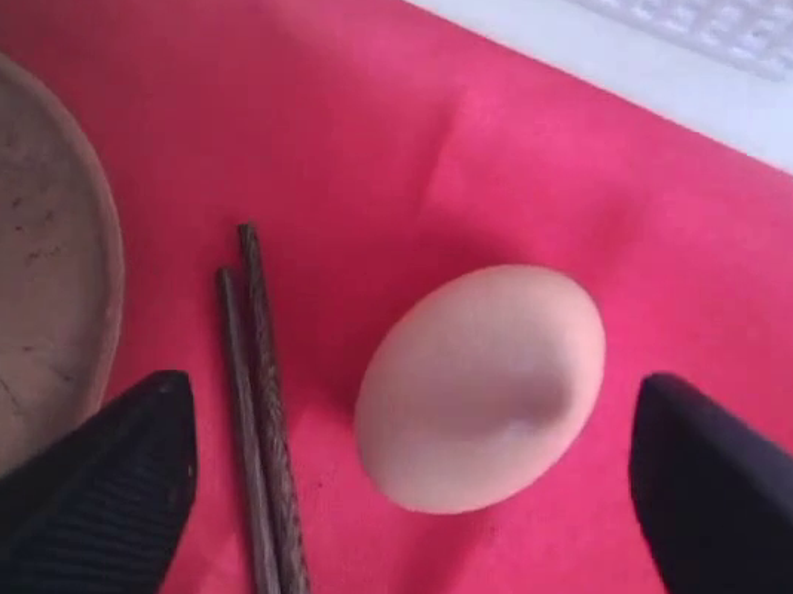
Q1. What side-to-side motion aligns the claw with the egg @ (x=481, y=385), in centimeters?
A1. 1.4 centimeters to the right, roughly.

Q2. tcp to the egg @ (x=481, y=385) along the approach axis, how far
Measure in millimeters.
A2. 20 millimeters in the pointing direction.

